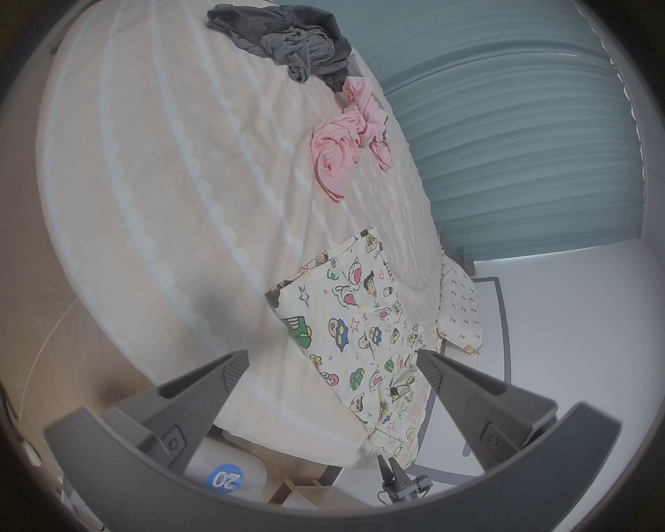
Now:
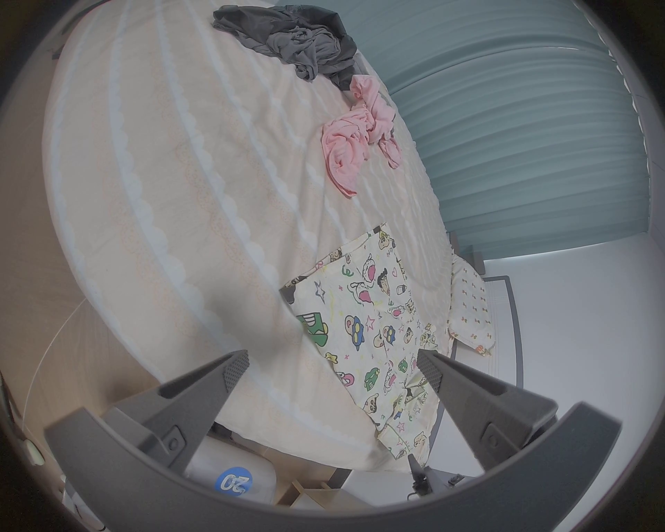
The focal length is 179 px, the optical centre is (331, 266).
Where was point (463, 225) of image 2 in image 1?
[454, 226]
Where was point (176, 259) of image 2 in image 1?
[165, 266]
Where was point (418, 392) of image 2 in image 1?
[405, 392]
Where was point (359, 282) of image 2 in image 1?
[344, 285]
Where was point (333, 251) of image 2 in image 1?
[319, 256]
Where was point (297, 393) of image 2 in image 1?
[283, 392]
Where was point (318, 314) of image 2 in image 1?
[302, 317]
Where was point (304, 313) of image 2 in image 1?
[288, 317]
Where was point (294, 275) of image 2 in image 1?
[280, 280]
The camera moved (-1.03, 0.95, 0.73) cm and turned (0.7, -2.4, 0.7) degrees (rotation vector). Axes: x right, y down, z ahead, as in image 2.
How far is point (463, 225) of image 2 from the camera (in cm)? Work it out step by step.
Match in image 1: (454, 226)
Lens distortion: too large to triangulate
Depth ≈ 143.0 cm
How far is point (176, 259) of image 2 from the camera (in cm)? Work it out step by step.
Match in image 1: (165, 266)
Lens distortion: too large to triangulate
Depth ≈ 12.6 cm
